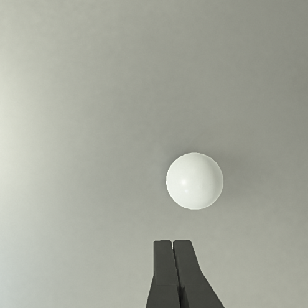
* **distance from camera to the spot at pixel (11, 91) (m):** 0.241
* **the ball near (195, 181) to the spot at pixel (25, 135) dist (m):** 0.136
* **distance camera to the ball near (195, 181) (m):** 0.216
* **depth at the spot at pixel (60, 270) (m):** 0.257
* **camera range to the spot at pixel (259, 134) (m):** 0.260
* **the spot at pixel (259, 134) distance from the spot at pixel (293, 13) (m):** 0.100
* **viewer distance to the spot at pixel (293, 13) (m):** 0.253
